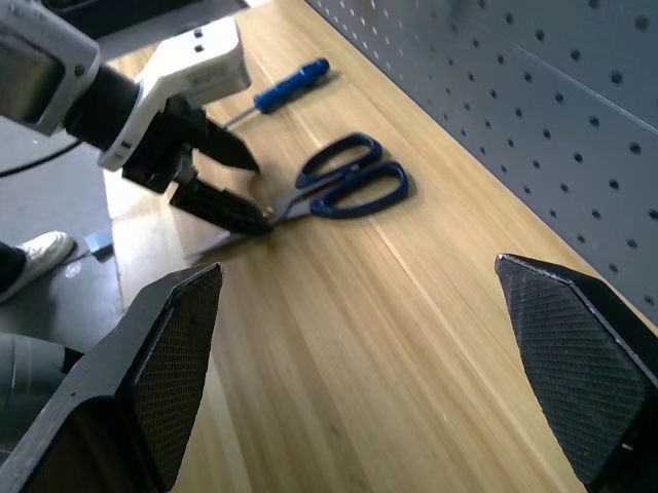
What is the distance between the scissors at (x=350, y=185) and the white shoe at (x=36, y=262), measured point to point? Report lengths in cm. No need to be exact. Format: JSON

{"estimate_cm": 117}

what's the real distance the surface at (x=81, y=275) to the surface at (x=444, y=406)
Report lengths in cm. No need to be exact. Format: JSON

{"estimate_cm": 125}

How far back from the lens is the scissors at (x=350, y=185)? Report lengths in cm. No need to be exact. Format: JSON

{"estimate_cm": 32}

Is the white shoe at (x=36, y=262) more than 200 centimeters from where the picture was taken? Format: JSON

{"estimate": false}

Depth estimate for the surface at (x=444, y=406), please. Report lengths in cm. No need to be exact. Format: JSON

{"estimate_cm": 22}

